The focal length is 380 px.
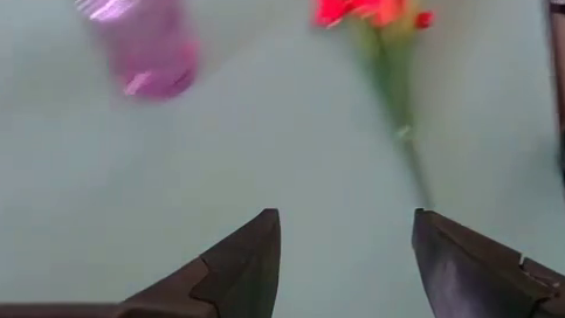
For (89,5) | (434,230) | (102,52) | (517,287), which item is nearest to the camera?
(517,287)

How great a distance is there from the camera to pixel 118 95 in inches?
12.21

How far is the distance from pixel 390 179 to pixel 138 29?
0.214 m

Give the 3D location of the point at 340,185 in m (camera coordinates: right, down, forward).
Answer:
(0.047, 0.021, 0.301)

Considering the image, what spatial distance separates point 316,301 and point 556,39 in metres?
0.379

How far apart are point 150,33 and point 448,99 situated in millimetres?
258

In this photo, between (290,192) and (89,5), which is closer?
(89,5)

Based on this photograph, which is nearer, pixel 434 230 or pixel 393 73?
pixel 434 230

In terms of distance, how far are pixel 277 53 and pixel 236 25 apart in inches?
1.80

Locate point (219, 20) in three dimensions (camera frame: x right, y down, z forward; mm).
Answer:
(-56, -124, 345)

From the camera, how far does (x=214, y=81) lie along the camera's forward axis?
323 mm

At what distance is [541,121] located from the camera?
34.5 cm

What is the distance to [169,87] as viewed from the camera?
306 millimetres

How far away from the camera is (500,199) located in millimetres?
311

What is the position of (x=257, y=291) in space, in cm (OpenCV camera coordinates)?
(-0.5, 2.8, 8.0)

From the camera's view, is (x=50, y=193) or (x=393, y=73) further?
(x=393, y=73)

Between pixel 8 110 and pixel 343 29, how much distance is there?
0.920 feet

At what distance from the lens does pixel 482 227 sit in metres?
0.300

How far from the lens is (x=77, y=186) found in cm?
28.2

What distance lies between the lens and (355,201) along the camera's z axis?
0.975 ft

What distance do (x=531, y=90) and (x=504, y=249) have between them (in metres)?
0.358

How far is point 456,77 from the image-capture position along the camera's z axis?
1.155 feet

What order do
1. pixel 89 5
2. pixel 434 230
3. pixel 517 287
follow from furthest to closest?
pixel 89 5 > pixel 434 230 > pixel 517 287
